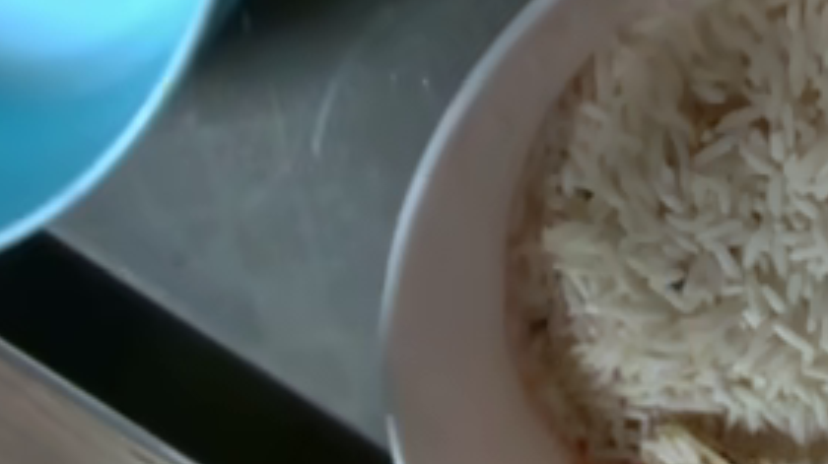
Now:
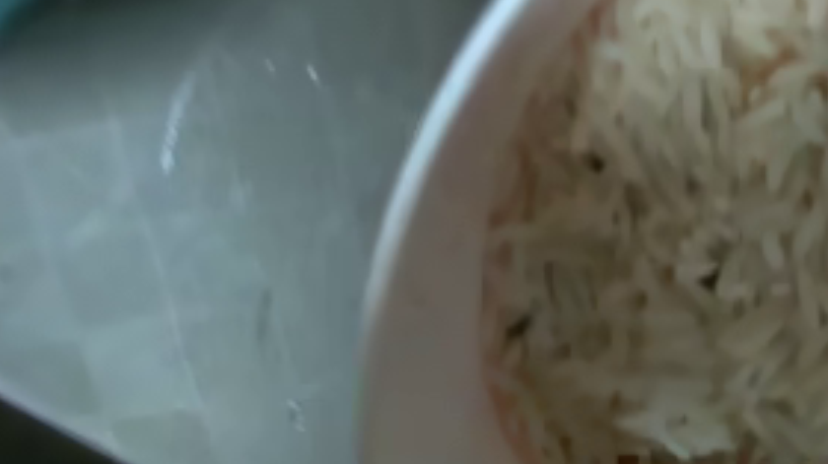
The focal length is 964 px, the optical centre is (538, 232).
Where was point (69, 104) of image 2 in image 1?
[245, 105]
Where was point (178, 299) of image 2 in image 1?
[323, 255]
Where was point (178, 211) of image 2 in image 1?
[324, 186]
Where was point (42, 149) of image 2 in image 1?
[226, 138]
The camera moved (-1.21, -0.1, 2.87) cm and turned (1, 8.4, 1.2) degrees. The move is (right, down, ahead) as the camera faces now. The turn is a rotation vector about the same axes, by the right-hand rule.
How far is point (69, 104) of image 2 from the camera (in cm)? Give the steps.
Match in image 1: (245, 105)
Lens distortion: small
With the camera's turn undone = (245, 105) rotated by (-1, -8.4, -1.2) degrees = (80, 123)
Shift in y = 123 - 104 = 19 px
Pixels from centre = 123 - 232 = -109 px
Depth = (focal length * move down - pixels from centre * move ahead) / shift = (964 * (-0.1) - (-109) * 2.87) / 19 = (-96.4 - (-312.83)) / 19 = 216.43 / 19 = 11.4 cm
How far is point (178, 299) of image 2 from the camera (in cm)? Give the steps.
Match in image 1: (323, 255)
Lens distortion: small
With the camera's turn undone = (323, 255) rotated by (-1, -8.4, -1.2) degrees = (169, 280)
Shift in y = 280 - 299 = -19 px
Pixels from centre = 280 - 232 = 48 px
Depth = (focal length * move down - pixels from centre * move ahead) / shift = (964 * (-0.1) - 48 * 2.87) / (-19) = (-96.4 - 137.76) / (-19) = -234.16 / (-19) = 12.3 cm
